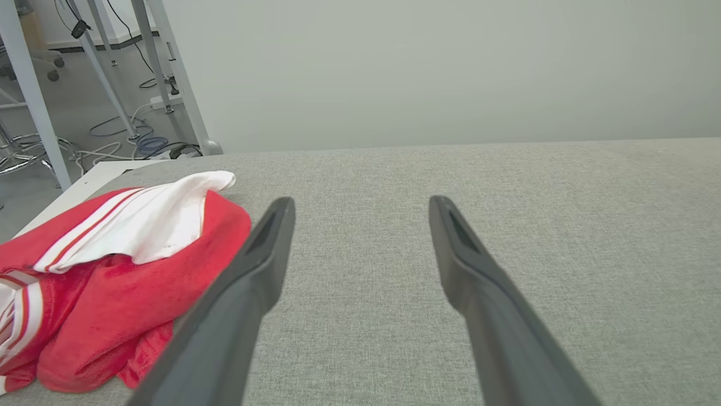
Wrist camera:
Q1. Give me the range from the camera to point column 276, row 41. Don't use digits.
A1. Twenty-three inches.

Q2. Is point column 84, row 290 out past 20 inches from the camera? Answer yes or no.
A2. No.

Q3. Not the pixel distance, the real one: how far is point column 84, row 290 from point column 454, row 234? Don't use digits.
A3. Eleven inches.

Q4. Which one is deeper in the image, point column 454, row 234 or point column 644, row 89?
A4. Point column 644, row 89.

